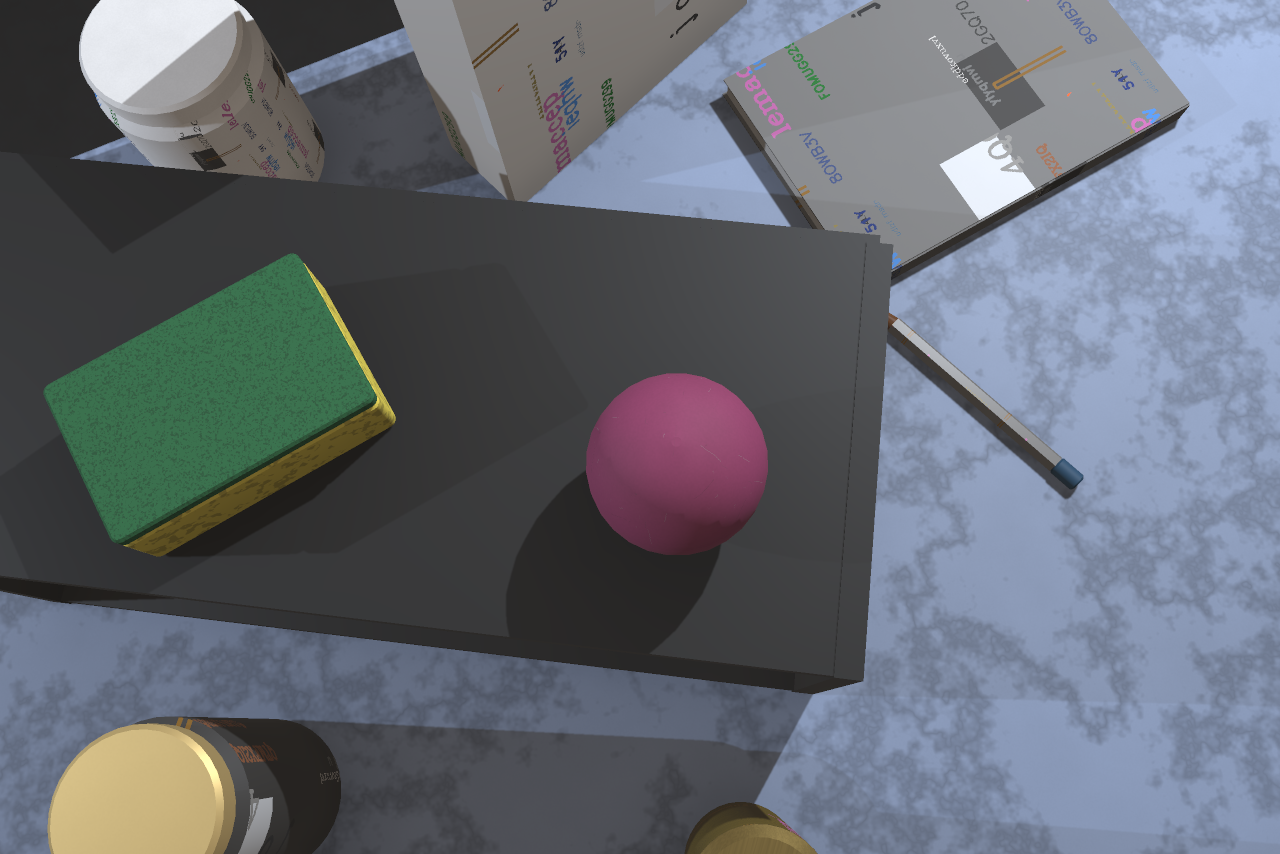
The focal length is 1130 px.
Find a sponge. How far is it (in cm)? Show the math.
Pixel: (217, 408)
Endpoints: (84, 481), (349, 334)
Apparent size = √((349 − 84)² + (481 − 334)²) = 303 px
True size ≈ 10.2 cm
Distance = focal length × true size / apparent size = 1130 × 10.2 / 303 = 38.0 cm
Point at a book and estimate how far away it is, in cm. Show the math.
Pixel: (948, 113)
Endpoints: (787, 190), (1113, 8)
Apparent size = √((1113 − 787)² + (190 − 8)²) = 373 px
True size ≈ 20.5 cm
Distance = focal length × true size / apparent size = 1130 × 20.5 / 373 = 62.1 cm
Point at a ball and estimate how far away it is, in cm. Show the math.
Pixel: (677, 464)
Endpoints: (586, 464), (767, 464)
Apparent size = 767 − 586 = 181 px
True size ≈ 5.9 cm
Distance = focal length × true size / apparent size = 1130 × 5.9 / 181 = 36.8 cm
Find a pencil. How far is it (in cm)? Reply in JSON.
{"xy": [985, 403], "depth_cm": 56.2}
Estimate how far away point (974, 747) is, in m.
0.528
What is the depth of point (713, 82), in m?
0.624
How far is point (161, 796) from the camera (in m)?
0.399
